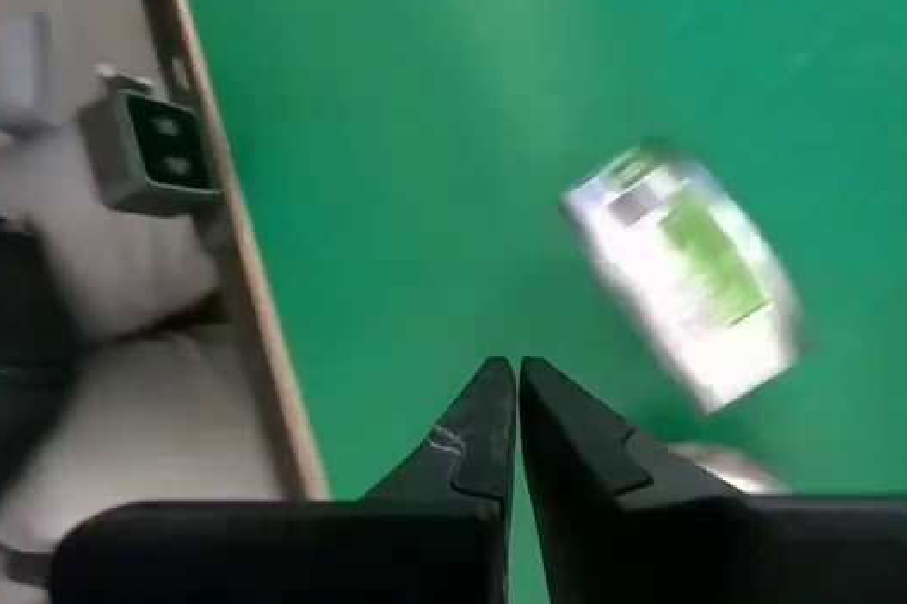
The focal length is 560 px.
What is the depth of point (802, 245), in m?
0.21
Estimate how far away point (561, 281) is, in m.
0.23
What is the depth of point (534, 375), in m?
0.09
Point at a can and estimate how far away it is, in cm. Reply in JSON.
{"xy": [684, 258], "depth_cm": 14.1}
